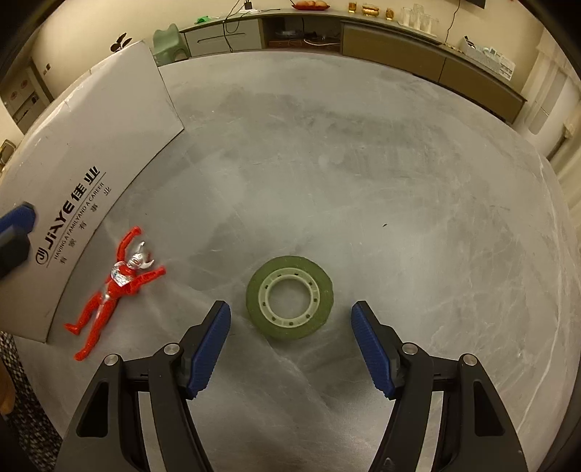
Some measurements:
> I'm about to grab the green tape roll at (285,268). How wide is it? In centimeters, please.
4.8
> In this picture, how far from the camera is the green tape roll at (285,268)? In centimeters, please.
12.6
